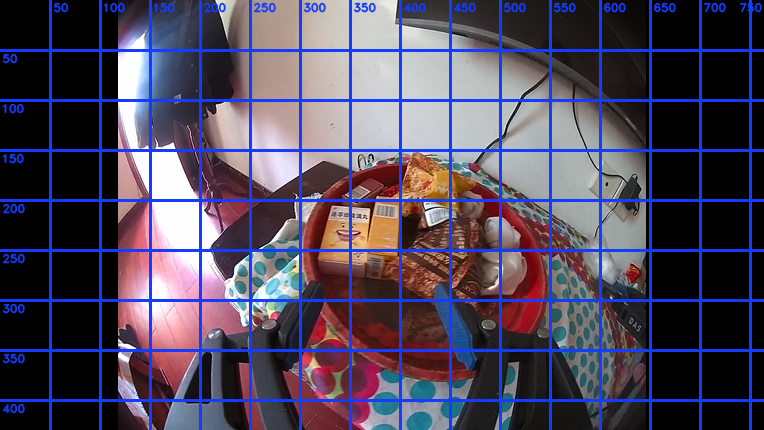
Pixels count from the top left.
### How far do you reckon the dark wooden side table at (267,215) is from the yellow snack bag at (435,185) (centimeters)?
43.3

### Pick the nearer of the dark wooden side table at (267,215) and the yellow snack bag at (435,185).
yellow snack bag

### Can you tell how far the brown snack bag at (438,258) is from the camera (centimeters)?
18.1

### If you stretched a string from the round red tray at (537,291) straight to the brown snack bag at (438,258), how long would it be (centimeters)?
16.1

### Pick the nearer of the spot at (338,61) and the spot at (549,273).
spot at (549,273)

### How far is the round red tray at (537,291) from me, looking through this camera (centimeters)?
19.4

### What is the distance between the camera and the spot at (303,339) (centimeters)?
7.4

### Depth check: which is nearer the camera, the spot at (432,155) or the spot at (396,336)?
spot at (396,336)

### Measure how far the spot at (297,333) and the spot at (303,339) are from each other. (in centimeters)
0.6

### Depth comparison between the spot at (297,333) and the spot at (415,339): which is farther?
spot at (415,339)

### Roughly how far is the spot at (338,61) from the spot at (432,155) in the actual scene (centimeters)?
38.5

